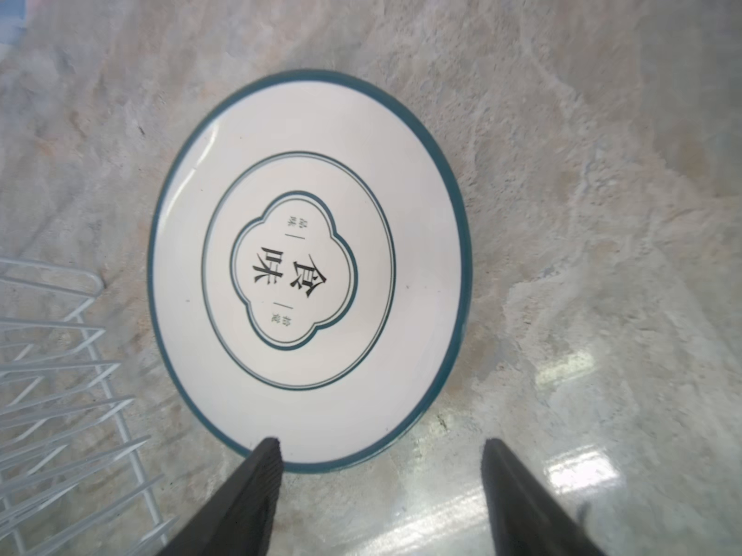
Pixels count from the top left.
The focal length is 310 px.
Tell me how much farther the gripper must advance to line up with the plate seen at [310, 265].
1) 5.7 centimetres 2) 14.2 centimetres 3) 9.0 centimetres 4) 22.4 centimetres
3)
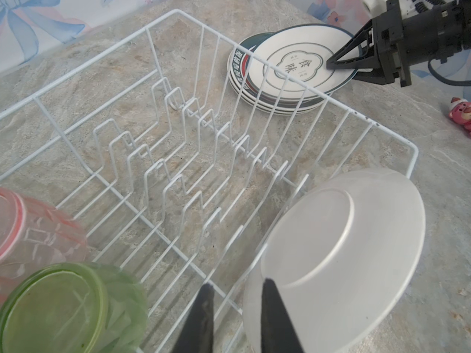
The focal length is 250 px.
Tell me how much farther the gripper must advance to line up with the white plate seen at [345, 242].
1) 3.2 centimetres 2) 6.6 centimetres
2)
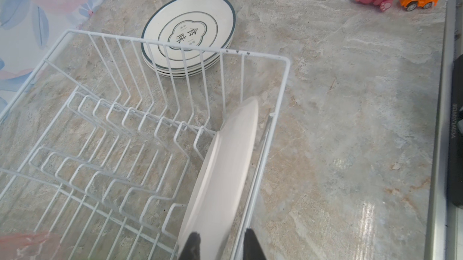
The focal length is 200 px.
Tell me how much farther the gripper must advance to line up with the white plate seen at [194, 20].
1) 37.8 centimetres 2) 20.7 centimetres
1)
